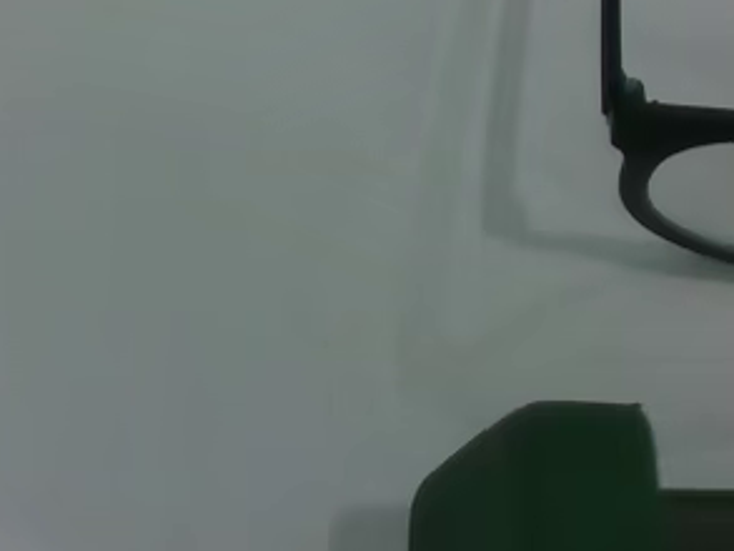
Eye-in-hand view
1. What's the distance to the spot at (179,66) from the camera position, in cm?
approx. 31.0 centimeters
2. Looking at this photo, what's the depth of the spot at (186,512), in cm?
approx. 28.0 centimeters
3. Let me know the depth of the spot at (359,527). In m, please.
approx. 0.278 meters
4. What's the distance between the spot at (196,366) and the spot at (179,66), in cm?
approx. 6.4 centimeters
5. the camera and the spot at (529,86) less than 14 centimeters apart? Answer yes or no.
no
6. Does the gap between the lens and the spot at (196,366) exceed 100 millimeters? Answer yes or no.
yes
